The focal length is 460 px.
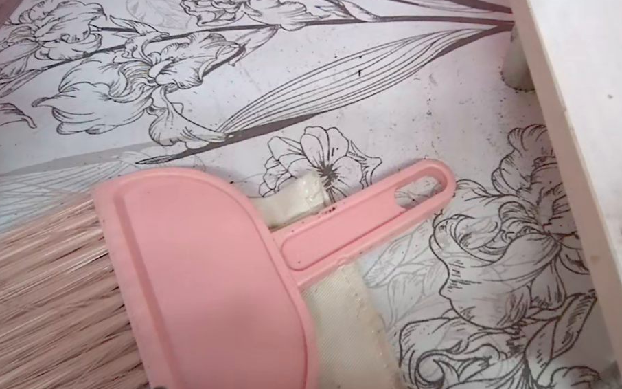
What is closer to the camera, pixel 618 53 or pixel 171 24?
pixel 618 53

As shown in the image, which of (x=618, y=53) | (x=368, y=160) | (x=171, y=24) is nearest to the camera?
(x=618, y=53)

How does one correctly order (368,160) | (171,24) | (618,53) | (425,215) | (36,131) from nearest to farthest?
(618,53) < (425,215) < (368,160) < (36,131) < (171,24)

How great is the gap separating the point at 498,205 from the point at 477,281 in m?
0.036

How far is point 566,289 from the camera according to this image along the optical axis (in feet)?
0.547

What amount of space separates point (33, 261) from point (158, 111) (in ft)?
0.303

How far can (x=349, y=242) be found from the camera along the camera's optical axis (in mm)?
186

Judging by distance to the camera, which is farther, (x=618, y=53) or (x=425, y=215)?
(x=425, y=215)

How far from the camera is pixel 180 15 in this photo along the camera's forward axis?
0.291 meters

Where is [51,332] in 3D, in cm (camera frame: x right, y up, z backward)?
(-8.0, -4.0, -16.7)

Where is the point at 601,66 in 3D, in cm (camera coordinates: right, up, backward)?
(10.2, 4.2, -14.5)

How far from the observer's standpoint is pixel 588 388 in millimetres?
148

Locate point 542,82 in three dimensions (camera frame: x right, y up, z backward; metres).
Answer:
(0.085, 0.038, -0.155)

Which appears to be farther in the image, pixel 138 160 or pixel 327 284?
pixel 138 160

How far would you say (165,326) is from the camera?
0.169 meters

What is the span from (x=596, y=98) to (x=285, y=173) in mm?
132

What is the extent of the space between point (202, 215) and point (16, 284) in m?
0.060

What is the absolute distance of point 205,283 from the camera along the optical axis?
176 mm

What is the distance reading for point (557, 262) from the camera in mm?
173

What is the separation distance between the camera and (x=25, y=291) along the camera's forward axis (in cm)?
17.5

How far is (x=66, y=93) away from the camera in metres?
0.262

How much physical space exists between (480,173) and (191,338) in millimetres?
132

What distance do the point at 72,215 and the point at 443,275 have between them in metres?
0.140
